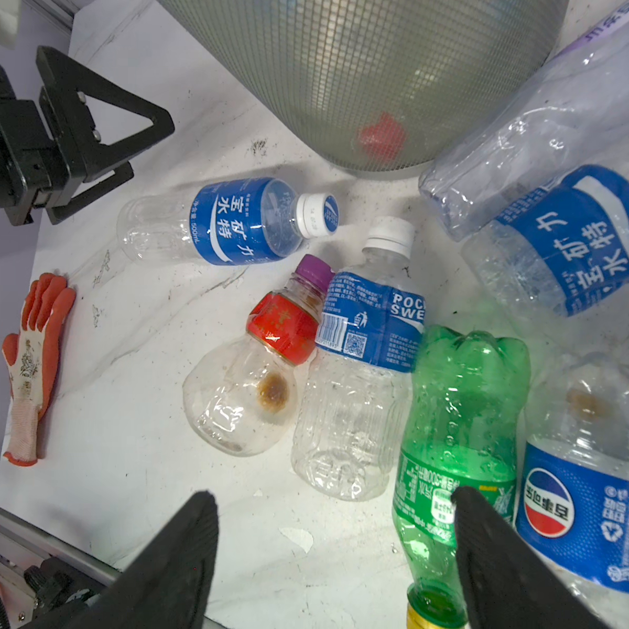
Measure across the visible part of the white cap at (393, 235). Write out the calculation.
Real span ≈ 2.9 cm
Edges: (369, 229), (413, 240)
Span in pixels = √((413 − 369)² + (240 − 229)²) = 45 px
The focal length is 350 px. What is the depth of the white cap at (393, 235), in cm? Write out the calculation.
Depth = focal length × real span ÷ span in pixels = 350 × 2.9 ÷ 45 = 22.6 cm
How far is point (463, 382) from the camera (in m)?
0.18
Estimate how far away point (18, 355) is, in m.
0.46
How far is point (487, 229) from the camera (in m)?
0.19
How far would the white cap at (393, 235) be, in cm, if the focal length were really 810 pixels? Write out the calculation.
Depth = focal length × real span ÷ span in pixels = 810 × 2.9 ÷ 45 = 52.2 cm
